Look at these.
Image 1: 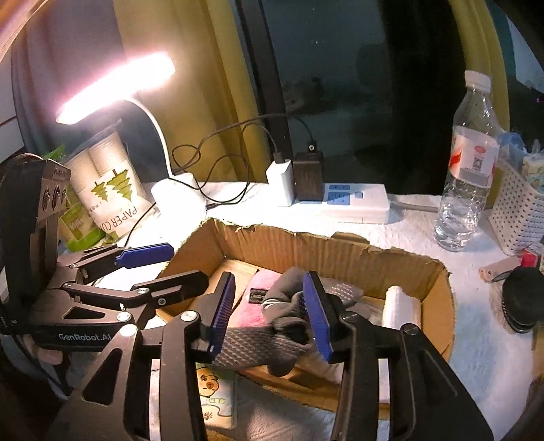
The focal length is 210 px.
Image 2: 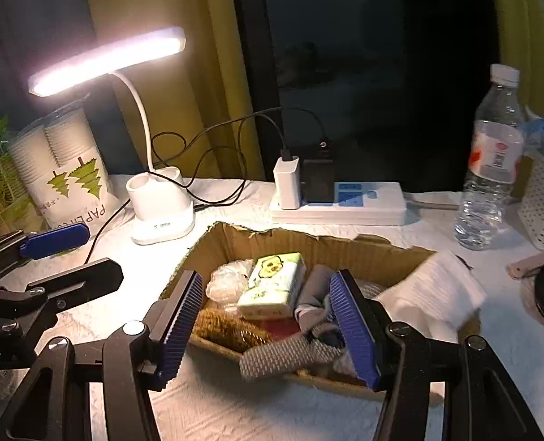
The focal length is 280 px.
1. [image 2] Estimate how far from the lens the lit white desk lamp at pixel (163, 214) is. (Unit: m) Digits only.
0.410
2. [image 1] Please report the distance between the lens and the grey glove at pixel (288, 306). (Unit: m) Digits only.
0.148
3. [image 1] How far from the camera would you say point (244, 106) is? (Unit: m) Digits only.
0.437
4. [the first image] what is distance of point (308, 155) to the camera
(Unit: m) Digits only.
0.277
